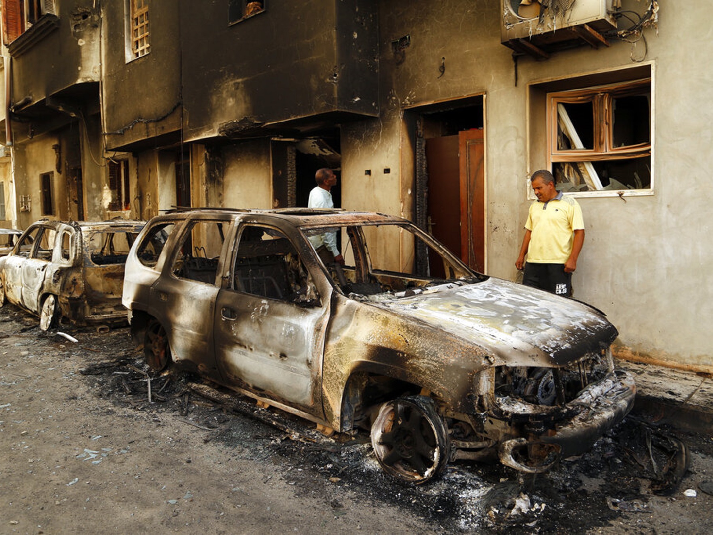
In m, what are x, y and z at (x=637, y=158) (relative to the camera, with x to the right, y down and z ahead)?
(2.99, -1.16, 6.06)

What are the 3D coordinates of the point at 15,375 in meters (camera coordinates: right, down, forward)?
(-3.39, 1.08, 5.67)

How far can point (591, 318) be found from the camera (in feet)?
12.5

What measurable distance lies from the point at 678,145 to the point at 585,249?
4.37ft

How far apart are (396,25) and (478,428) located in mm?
6351

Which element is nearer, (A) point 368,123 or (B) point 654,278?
(B) point 654,278

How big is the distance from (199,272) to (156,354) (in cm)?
89

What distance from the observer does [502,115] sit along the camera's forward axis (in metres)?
6.68

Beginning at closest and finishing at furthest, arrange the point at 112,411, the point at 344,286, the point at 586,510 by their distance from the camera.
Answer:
the point at 586,510, the point at 344,286, the point at 112,411

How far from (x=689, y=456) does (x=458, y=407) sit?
1770 mm

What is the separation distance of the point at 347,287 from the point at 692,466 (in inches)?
98.7

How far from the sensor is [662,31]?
5452mm

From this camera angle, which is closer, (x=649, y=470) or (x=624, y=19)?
(x=649, y=470)

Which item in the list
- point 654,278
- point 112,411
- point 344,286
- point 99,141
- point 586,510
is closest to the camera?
point 586,510

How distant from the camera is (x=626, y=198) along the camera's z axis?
5.78 m

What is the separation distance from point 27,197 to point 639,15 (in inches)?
777

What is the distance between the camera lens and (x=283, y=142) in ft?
33.6

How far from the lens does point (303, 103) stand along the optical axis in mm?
8026

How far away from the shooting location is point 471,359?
2984 mm

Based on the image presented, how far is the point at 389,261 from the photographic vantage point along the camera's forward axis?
803cm

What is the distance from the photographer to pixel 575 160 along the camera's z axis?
6434 millimetres

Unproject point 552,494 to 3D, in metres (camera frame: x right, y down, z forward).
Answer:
(1.11, 1.29, 3.23)

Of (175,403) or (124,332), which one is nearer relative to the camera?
(175,403)
